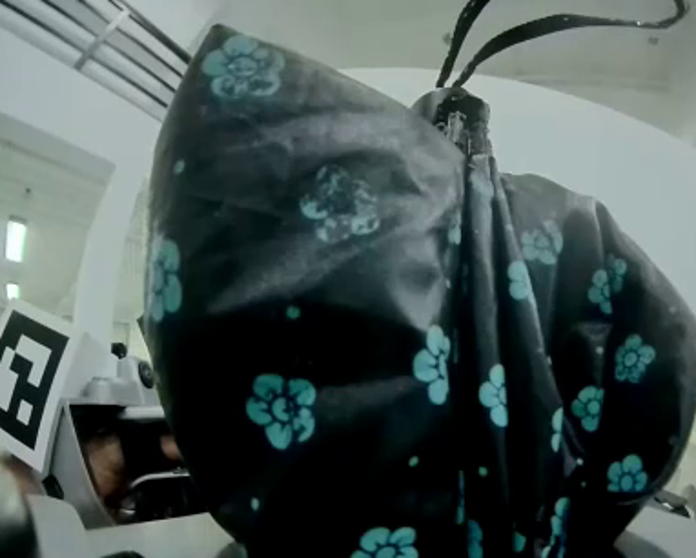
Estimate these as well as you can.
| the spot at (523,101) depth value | 60.4 inches |
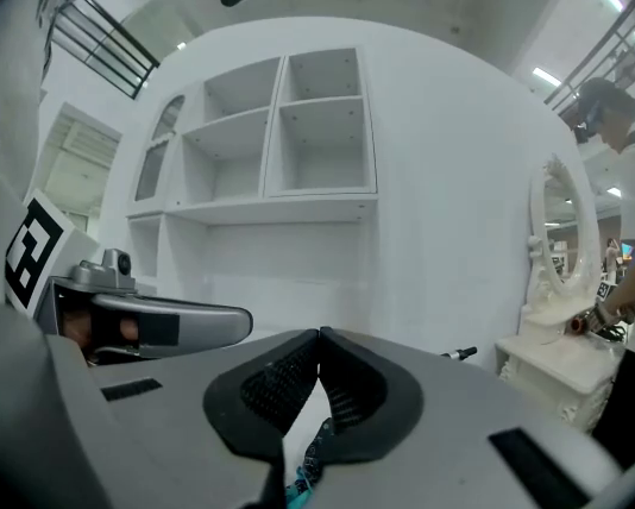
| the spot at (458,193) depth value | 24.6 inches |
